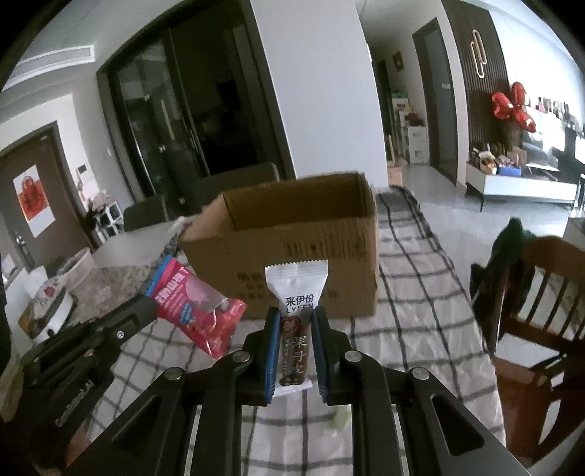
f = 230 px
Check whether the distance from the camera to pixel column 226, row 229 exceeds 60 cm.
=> Nope
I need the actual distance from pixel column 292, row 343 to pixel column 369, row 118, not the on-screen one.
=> 138.6 cm
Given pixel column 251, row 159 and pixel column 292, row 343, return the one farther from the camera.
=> Pixel column 251, row 159
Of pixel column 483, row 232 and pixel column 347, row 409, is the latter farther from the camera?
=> Nope
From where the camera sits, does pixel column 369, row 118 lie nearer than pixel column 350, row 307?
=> Nope
